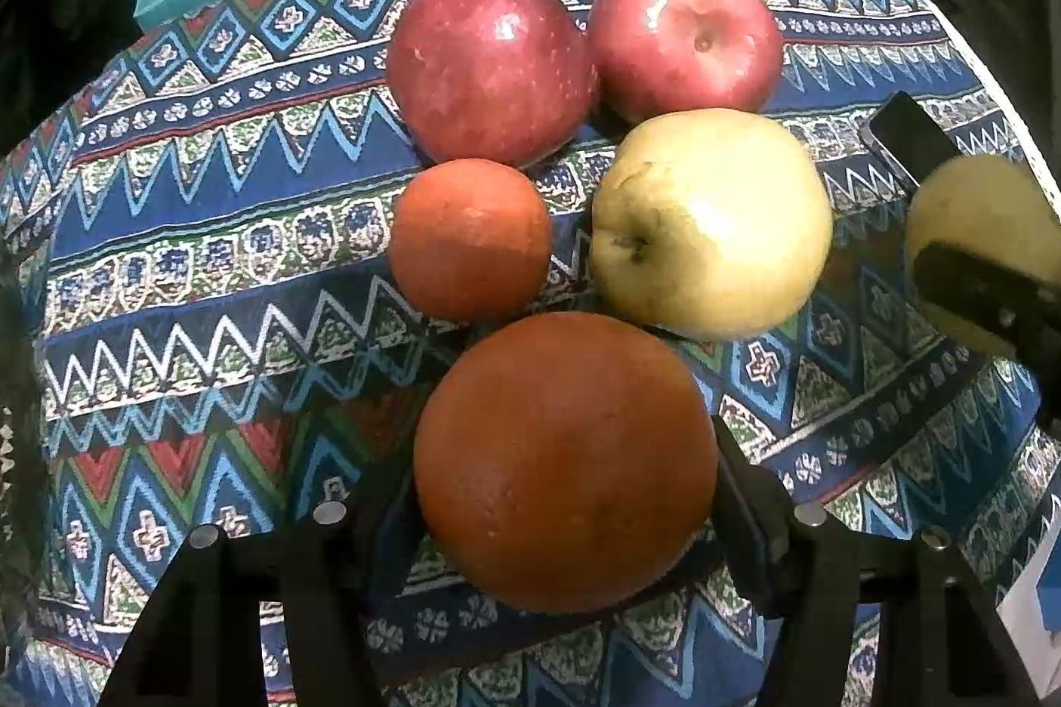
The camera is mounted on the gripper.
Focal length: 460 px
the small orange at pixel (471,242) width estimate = 41mm
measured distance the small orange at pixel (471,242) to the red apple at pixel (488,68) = 46mm
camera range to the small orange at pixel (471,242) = 109mm
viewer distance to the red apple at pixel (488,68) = 108mm
